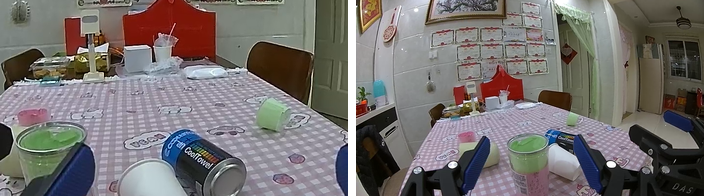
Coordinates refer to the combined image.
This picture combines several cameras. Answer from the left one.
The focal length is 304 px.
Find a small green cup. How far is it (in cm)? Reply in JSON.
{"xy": [272, 113], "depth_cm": 54.8}
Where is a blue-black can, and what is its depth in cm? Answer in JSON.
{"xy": [209, 164], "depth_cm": 33.5}
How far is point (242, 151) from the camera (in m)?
0.486
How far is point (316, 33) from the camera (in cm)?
258.0
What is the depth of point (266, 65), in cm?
118.4
